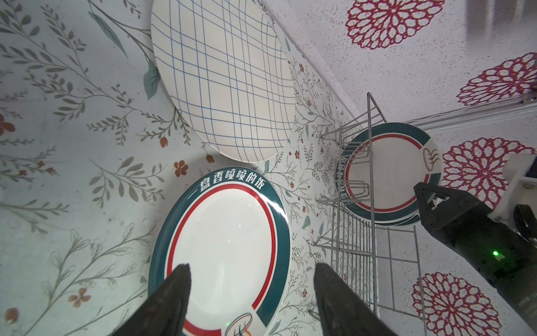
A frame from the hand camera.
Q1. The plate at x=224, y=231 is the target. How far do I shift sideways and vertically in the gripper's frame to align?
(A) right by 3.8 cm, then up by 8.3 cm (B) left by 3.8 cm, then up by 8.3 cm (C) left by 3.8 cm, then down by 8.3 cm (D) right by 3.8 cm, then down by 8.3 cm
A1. (C) left by 3.8 cm, then down by 8.3 cm

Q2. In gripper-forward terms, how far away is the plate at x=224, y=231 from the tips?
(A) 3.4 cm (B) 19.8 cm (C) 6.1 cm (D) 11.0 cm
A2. (D) 11.0 cm

